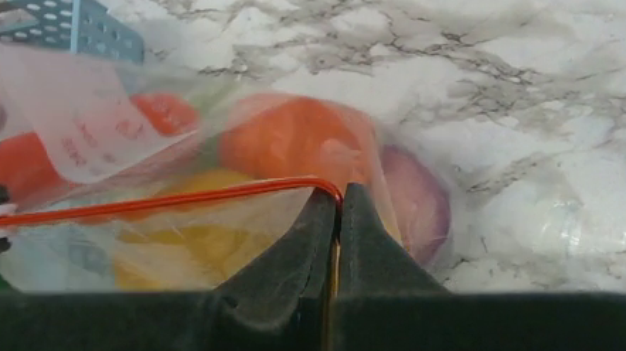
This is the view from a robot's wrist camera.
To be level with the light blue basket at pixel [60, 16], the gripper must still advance 254mm.
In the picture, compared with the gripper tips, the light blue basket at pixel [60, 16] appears higher.
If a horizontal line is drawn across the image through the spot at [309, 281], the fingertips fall above it.
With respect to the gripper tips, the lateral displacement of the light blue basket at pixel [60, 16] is 226mm to the left.
